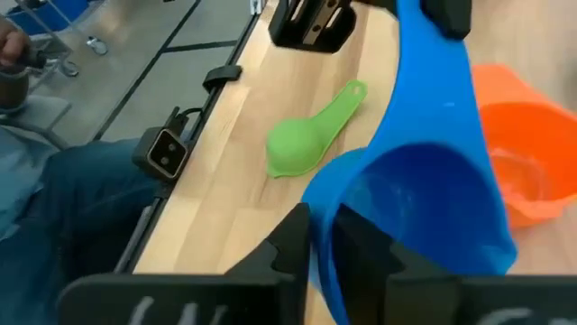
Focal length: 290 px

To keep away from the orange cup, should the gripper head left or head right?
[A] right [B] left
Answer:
B
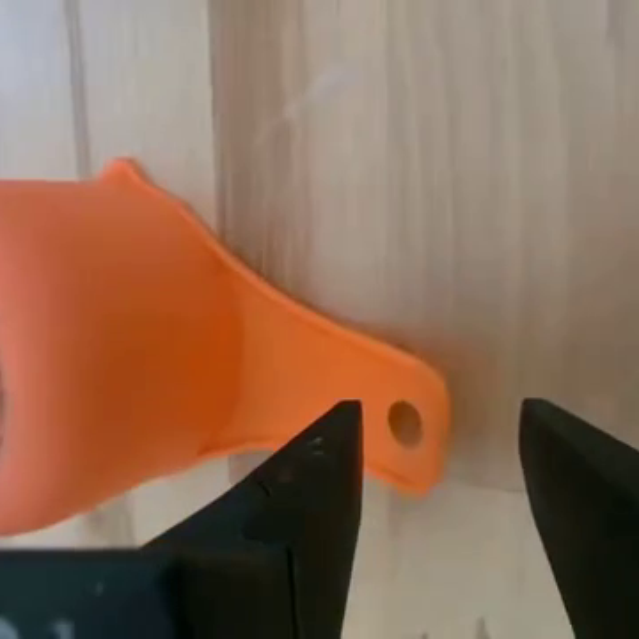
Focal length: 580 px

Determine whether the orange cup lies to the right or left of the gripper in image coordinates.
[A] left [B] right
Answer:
A
